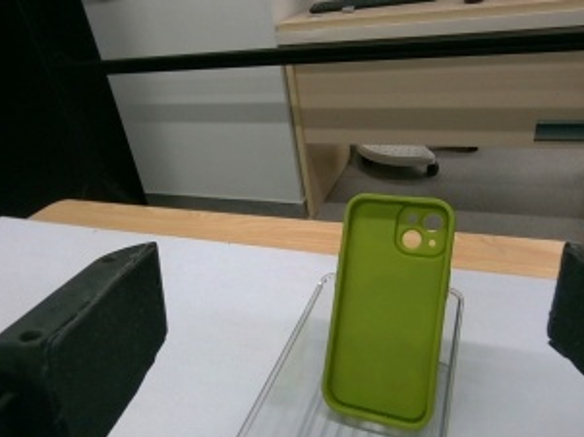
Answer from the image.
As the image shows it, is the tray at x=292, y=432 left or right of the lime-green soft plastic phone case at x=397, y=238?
left
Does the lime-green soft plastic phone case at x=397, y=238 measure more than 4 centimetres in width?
yes
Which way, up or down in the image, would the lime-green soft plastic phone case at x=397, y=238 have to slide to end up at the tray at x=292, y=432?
down
